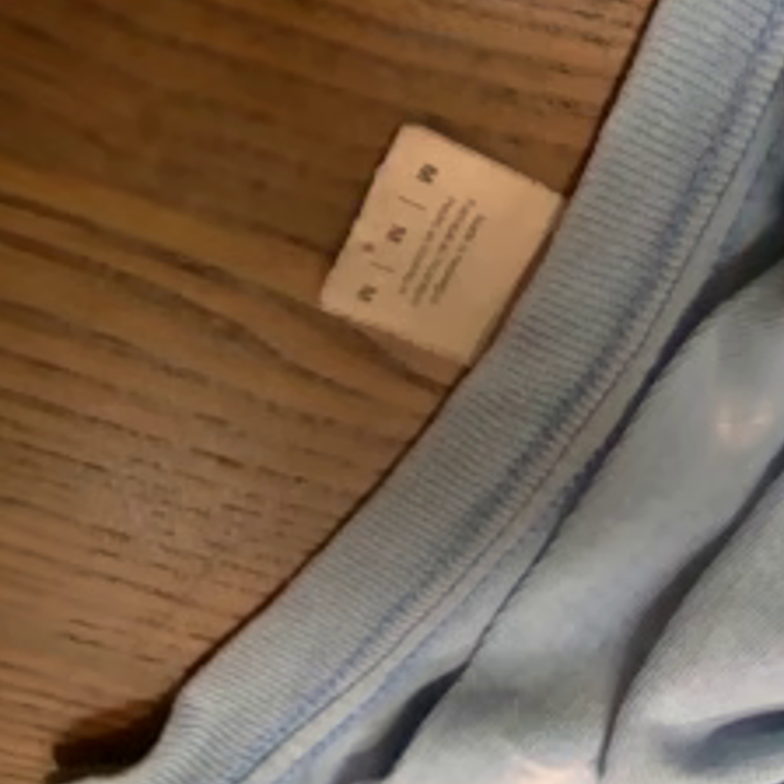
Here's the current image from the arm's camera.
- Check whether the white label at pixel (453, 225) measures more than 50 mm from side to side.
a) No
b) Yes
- a
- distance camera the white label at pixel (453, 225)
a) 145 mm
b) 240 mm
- a
